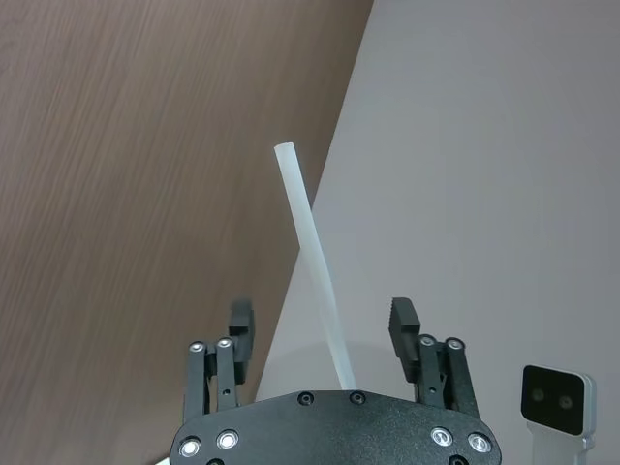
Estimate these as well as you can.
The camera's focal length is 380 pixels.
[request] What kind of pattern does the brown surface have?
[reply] Fine wood grain
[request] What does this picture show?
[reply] A black two-fingered robot gripper is open around the lower end of a long, thin white stick or tube, with a brown wood-look surface on the left and a plain grey-white surface on the right.
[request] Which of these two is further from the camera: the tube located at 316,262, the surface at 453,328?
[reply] surface at 453,328
